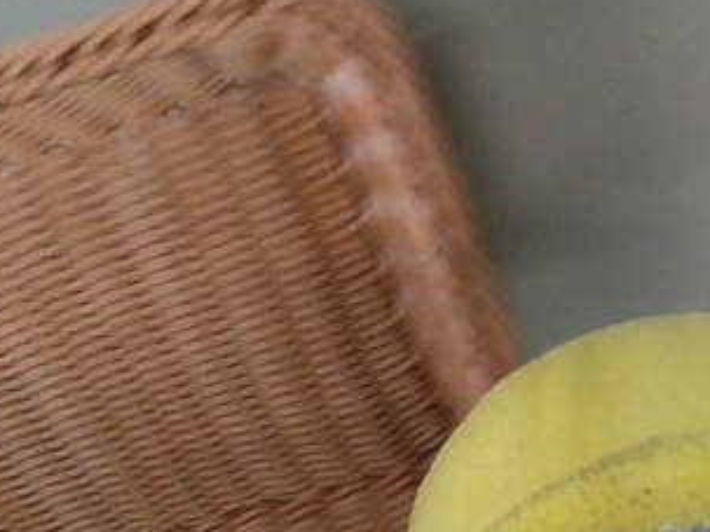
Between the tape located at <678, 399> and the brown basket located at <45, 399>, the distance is 31.5cm.
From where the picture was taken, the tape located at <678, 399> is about 11.8cm away.
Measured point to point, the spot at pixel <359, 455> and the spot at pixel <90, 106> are 17.4cm apart.
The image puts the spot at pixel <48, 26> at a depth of 32.6cm.
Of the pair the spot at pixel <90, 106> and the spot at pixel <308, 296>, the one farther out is the spot at pixel <308, 296>.
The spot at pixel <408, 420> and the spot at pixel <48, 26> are 19.6cm apart.
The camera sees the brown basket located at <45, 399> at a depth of 38.3cm.
